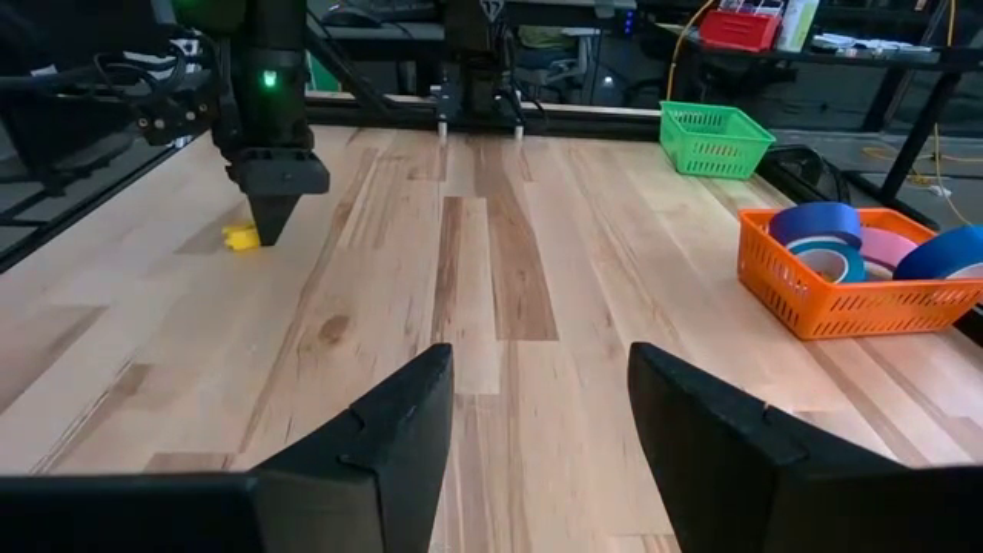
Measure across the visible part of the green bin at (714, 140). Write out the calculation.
Real size ≈ 13.6 cm
Opposite edges: (661, 136), (768, 146)
Apparent size = √((768 - 661)² + (146 - 136)²) = 107 px
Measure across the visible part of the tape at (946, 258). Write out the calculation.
Real size ≈ 3.0 cm
Opposite edges: (938, 235), (938, 278)
Apparent size = 278 - 235 = 43 px
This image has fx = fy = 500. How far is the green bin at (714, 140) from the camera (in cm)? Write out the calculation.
Depth = focal length × real size / apparent size = 500 × 13.6 / 107 = 63.6 cm
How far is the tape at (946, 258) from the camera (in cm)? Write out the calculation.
Depth = focal length × real size / apparent size = 500 × 3.0 / 43 = 34.9 cm
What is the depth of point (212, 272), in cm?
38.2
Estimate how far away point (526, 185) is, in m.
0.566
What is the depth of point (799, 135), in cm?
386.0
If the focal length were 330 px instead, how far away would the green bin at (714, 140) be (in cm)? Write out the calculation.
Depth = focal length × real size / apparent size = 330 × 13.6 / 107 = 41.9 cm
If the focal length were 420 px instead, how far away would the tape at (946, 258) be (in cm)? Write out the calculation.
Depth = focal length × real size / apparent size = 420 × 3.0 / 43 = 29.3 cm
